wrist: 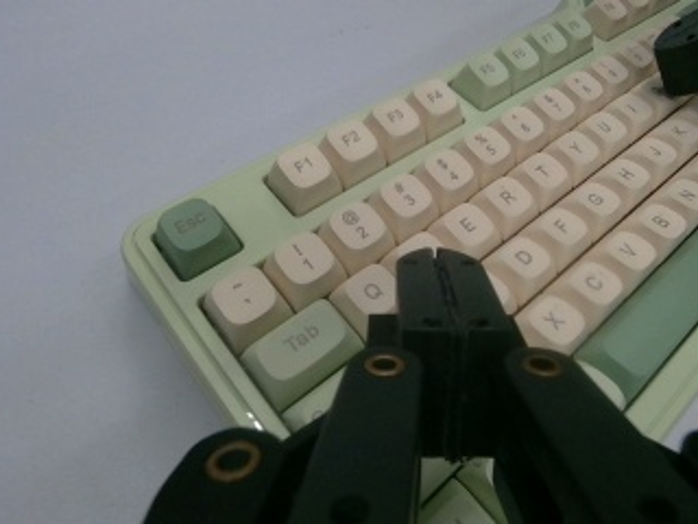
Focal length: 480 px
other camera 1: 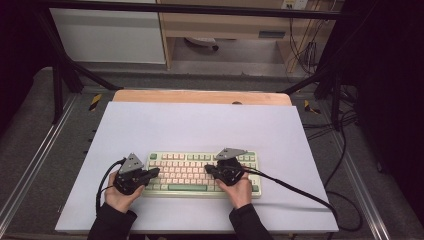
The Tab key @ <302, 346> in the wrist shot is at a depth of 12 centimeters.
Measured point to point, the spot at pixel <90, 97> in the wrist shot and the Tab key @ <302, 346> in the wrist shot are 18 centimeters apart.
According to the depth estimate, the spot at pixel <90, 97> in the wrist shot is 23 centimeters from the camera.
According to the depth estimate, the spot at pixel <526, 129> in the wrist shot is 16 centimeters from the camera.
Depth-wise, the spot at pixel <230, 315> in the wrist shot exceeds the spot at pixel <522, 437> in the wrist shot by 6 centimeters.
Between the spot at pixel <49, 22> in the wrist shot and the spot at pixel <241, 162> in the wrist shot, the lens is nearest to the spot at pixel <241, 162> in the wrist shot.
